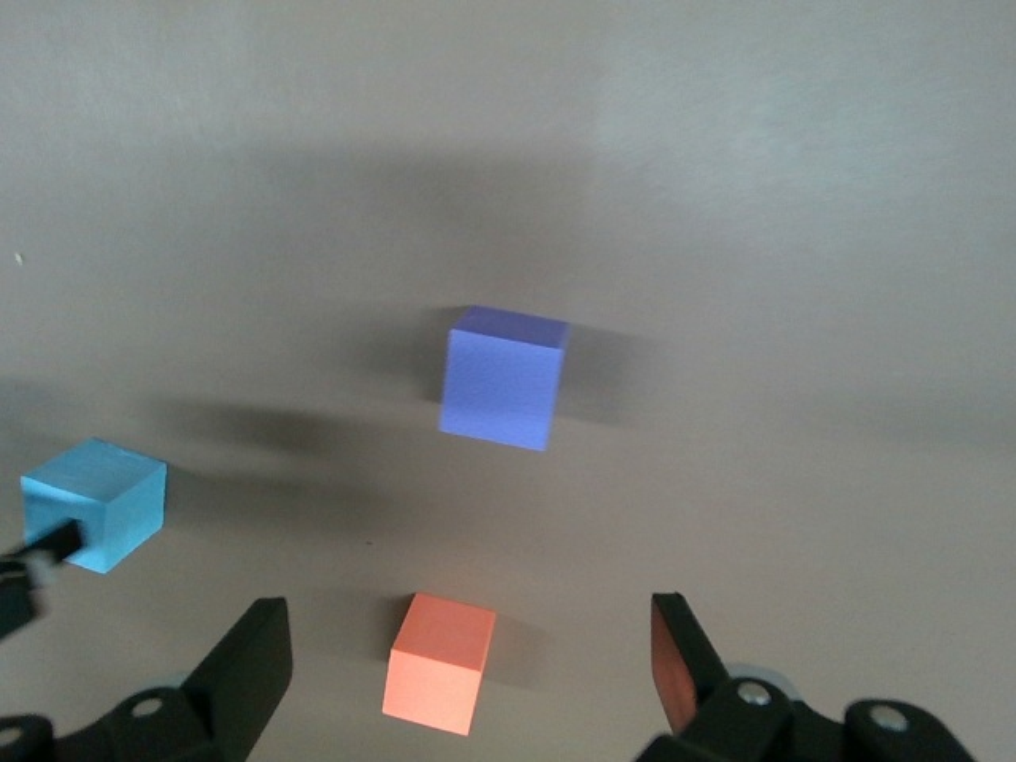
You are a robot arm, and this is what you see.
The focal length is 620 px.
is the purple block at (504, 378) thinner than 30 millimetres across
=> no
Which is the closer of the two, the purple block at (504, 378) or the orange block at (440, 664)?
=> the purple block
For the log: distance between the blue block at (96, 504) and the orange block at (440, 664)? Don't use digits.
=> two hundred forty-six millimetres
